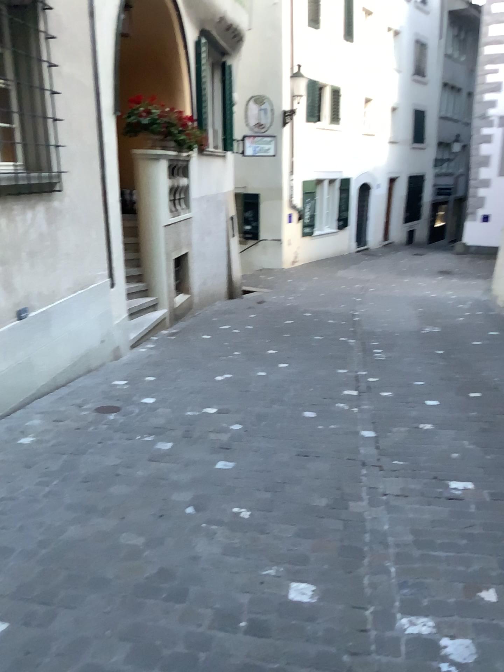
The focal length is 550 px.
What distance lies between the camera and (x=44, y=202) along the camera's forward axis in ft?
13.4

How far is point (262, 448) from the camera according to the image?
11.2 ft

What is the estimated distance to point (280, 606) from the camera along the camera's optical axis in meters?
1.94

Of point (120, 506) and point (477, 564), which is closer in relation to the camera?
point (477, 564)

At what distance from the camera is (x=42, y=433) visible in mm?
3494

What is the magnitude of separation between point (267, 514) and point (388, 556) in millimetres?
585

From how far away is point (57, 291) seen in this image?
4.31 m

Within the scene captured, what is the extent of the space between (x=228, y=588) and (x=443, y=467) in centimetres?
168

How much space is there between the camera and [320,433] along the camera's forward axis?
3.75 meters

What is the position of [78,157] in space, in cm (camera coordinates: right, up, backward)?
(-148, 147, -477)

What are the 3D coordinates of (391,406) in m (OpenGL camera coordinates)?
(1.10, -0.61, -4.35)

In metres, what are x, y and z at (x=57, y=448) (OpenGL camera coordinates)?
(-1.13, -0.71, -3.25)

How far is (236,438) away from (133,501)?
41.0 inches

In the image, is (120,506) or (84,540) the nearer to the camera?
(84,540)

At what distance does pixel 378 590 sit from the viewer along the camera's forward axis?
2.06 metres

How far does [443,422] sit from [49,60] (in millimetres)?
3997

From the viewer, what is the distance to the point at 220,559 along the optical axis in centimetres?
221

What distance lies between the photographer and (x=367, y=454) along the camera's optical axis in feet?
11.2

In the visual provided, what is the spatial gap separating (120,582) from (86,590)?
121 millimetres

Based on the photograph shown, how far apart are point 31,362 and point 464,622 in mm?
3193
